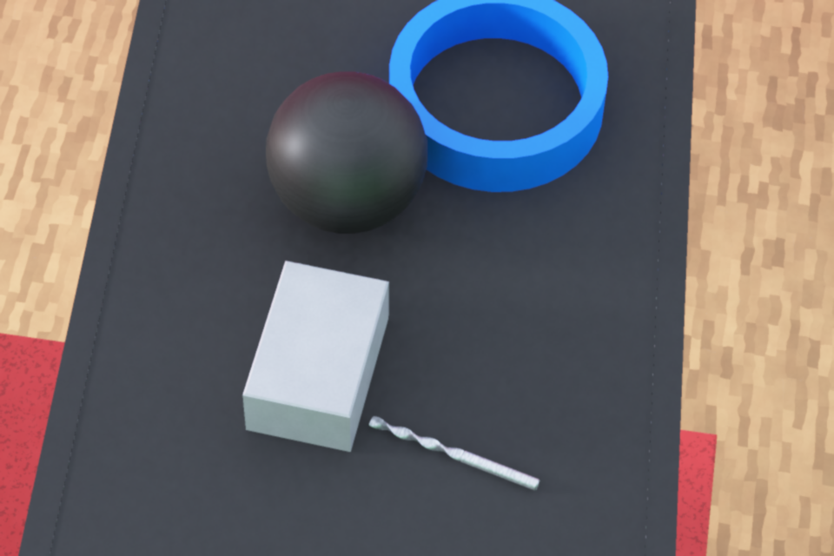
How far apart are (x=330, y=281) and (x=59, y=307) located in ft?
6.045

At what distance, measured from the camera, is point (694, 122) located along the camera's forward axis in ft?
9.381

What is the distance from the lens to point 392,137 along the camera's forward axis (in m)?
0.889

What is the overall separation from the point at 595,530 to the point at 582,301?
0.105 metres

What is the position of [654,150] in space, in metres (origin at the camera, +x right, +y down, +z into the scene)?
(0.103, -0.055, 0.961)

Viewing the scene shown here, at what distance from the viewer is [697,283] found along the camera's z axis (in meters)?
2.722

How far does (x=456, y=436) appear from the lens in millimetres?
882

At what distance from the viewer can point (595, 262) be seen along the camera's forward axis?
3.047 ft

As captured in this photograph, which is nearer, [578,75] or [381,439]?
[381,439]

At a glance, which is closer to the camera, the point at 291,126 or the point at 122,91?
the point at 291,126

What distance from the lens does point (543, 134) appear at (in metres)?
0.935

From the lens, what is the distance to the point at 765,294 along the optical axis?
2715 millimetres

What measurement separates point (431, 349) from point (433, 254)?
4.6 centimetres

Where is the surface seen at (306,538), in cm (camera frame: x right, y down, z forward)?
(-4.3, 10.0, 85.6)

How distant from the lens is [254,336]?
0.906m

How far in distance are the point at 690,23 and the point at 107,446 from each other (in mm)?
329

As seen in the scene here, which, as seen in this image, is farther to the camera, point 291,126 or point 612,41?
point 612,41

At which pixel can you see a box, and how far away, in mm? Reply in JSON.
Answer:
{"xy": [316, 356], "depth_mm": 868}
